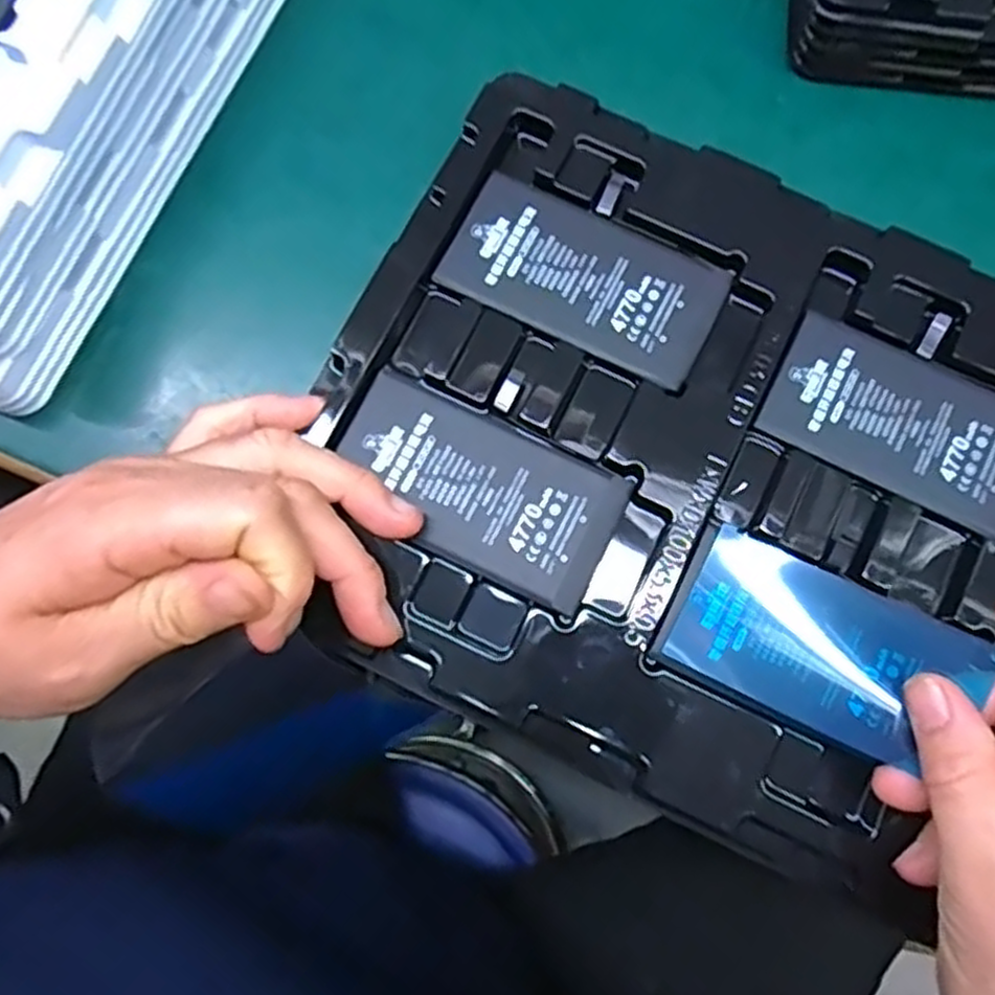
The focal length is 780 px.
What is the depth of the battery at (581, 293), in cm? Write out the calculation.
Edge pixels: (461, 223), (708, 336)
Actual size ≈ 9.9 cm
Apparent size = √((708 − 461)² + (336 − 223)²) = 272 px
Distance from the camera = focal length × actual size / apparent size = 780 × 9.9 / 272 = 28.4 cm
